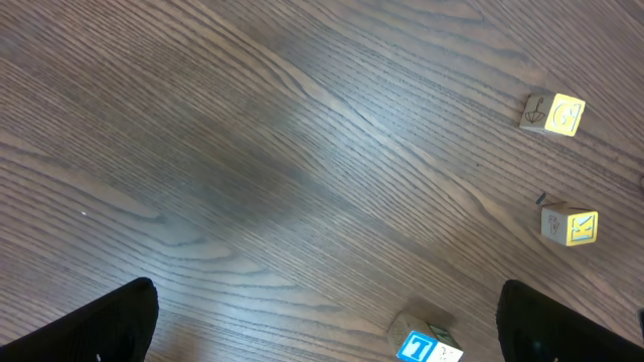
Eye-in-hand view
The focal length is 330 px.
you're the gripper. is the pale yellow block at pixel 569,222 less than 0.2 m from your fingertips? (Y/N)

N

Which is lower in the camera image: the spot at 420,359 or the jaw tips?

the spot at 420,359

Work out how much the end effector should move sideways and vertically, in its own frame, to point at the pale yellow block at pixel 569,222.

right by 0.220 m and down by 0.088 m

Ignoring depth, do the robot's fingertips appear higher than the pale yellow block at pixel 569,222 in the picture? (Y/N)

N

